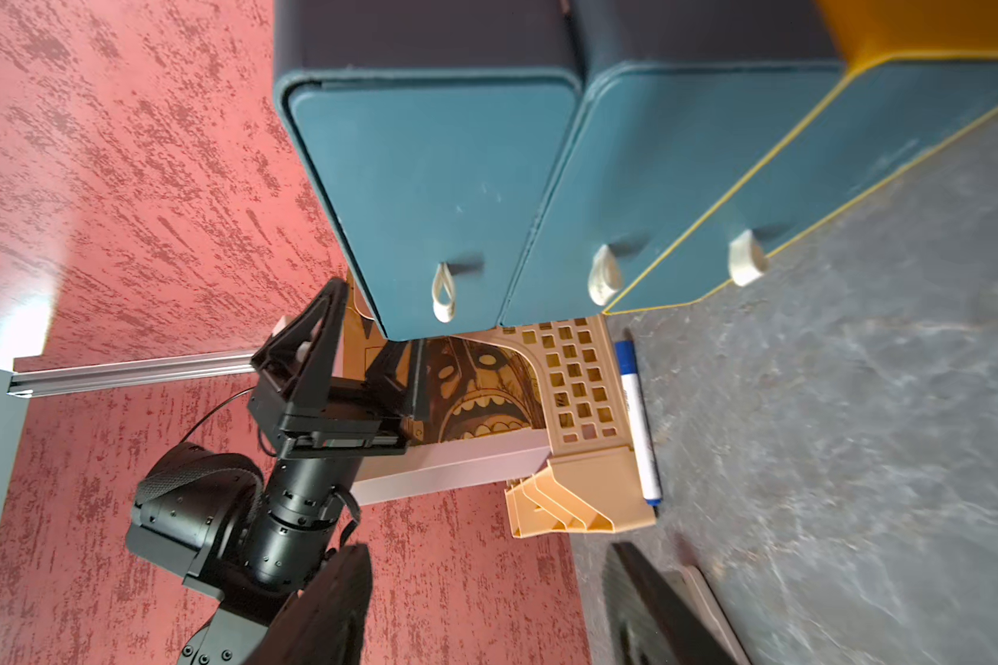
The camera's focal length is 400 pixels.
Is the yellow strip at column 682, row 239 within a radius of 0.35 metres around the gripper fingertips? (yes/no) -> yes
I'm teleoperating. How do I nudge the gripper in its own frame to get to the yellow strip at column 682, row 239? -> 0.093 metres to the right, 0.045 metres up, 0.124 metres forward
